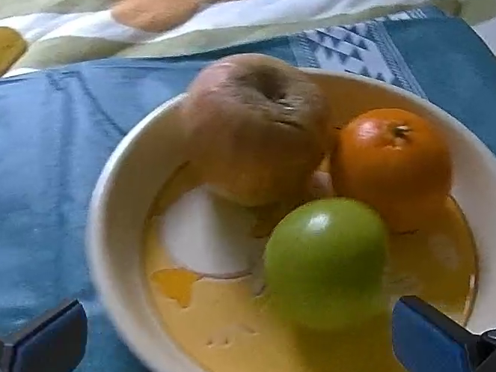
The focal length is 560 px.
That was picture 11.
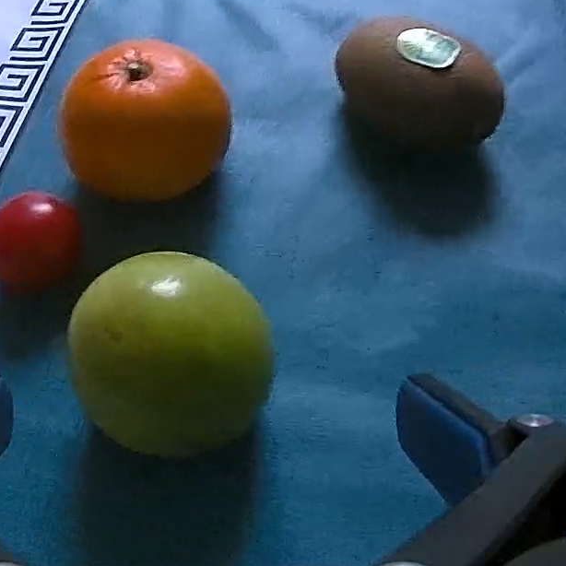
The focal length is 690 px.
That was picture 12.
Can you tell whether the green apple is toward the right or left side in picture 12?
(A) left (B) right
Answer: A
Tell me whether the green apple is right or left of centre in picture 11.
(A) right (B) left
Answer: A
